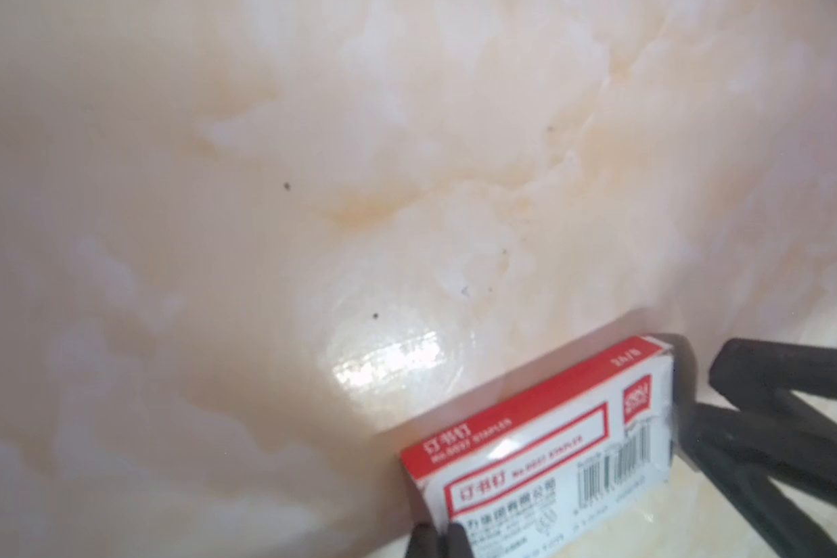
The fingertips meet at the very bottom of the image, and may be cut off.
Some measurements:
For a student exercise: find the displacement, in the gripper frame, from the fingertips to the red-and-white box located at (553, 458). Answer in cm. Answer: You'd move 3 cm right, 1 cm up and 1 cm forward.
